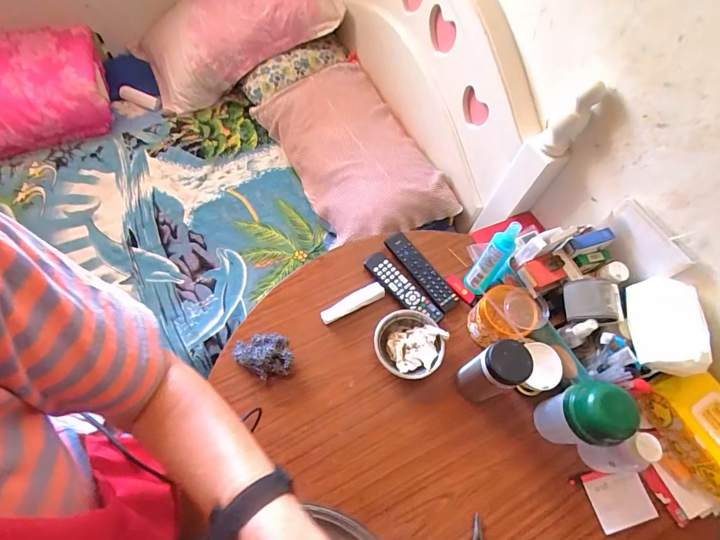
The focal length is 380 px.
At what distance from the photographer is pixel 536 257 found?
684 mm

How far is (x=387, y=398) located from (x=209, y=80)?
104.6cm

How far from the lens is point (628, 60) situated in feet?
1.953

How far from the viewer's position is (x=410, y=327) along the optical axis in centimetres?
71.8

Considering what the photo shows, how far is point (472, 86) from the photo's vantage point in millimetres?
844

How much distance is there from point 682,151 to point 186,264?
1.086 meters

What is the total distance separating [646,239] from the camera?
65.0 centimetres

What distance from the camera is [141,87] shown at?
1248 mm

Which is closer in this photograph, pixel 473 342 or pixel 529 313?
pixel 529 313

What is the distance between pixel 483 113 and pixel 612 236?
39.0cm

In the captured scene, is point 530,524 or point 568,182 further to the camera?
point 568,182

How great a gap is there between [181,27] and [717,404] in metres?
1.515

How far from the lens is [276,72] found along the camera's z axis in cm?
111.0

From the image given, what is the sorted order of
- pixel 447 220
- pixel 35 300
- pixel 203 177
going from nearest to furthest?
pixel 35 300, pixel 447 220, pixel 203 177

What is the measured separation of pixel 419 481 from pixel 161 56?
1.353 m

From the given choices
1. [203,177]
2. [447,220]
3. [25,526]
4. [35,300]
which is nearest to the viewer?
[25,526]

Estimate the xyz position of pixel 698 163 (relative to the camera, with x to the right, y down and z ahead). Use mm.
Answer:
(500, -157, 561)

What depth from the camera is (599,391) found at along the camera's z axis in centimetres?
53.5

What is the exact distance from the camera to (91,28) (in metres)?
1.240

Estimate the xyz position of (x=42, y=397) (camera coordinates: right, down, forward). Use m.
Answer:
(-0.230, 0.092, 0.275)

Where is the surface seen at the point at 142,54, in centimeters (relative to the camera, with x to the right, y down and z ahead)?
(-70.4, -69.9, 123.0)

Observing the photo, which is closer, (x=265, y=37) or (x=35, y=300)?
(x=35, y=300)

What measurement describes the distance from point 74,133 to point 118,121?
0.149 m
